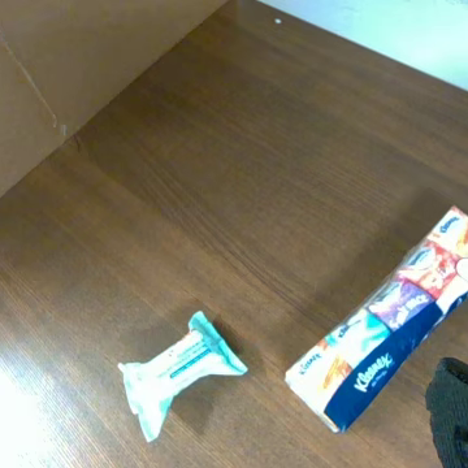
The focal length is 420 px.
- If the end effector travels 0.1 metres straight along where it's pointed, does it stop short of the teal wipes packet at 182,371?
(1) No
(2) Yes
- (2) Yes
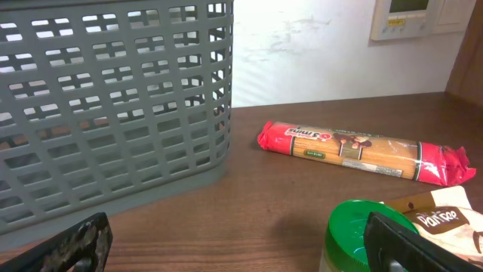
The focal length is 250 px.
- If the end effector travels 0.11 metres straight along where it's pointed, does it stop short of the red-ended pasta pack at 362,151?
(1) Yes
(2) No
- (1) Yes
